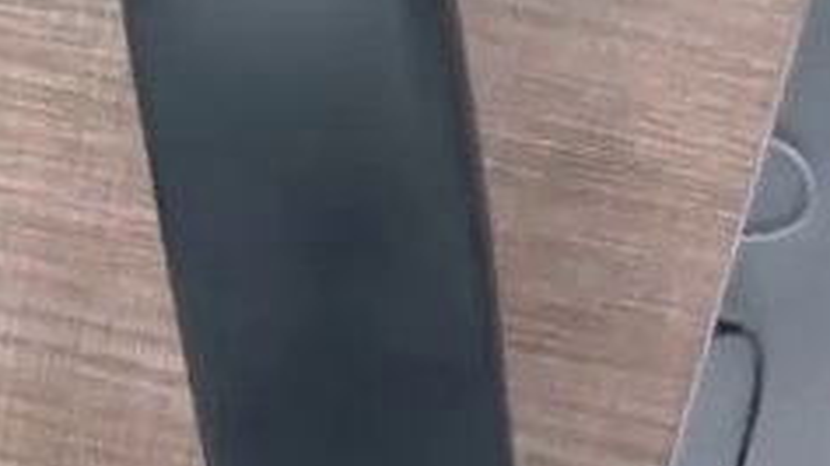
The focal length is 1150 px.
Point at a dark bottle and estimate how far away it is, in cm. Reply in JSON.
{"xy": [323, 257], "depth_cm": 12.4}
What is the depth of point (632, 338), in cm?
19.0
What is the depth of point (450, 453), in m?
0.129
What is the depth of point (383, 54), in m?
0.120
